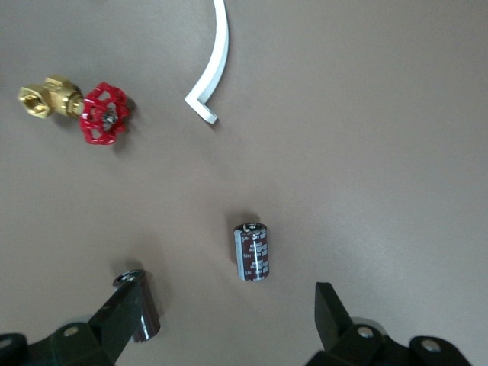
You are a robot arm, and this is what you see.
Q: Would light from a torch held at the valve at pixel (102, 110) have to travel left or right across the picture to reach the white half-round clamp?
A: right
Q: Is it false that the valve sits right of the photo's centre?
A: yes
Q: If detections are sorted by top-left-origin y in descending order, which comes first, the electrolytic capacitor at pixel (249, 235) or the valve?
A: the electrolytic capacitor
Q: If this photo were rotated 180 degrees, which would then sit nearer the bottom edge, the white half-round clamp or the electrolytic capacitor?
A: the white half-round clamp
